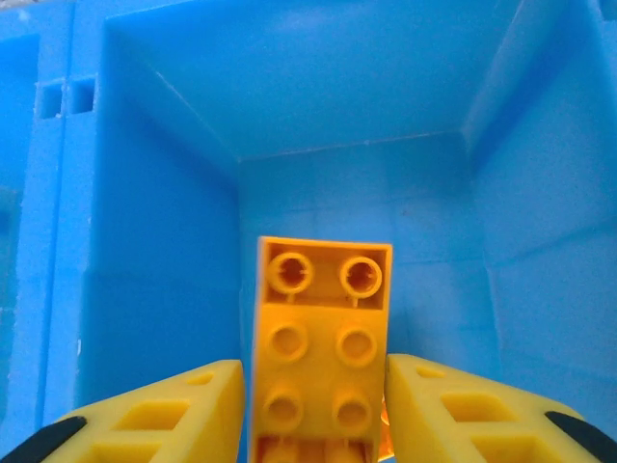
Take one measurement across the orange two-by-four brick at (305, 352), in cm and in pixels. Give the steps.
Real span ~ 3.1 cm
Opposite edges: (254, 349), (385, 357)
Span in the image = sqrt((385 - 254)**2 + (357 - 349)**2) = 131 px
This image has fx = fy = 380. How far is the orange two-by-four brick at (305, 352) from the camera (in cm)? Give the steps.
Distance = focal length * real span / span in the image = 380 * 3.1 / 131 = 9.0 cm
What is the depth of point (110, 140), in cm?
11.2
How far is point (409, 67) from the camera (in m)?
0.143
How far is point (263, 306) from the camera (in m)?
0.088
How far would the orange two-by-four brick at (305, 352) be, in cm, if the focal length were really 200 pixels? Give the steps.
Distance = focal length * real span / span in the image = 200 * 3.1 / 131 = 4.7 cm
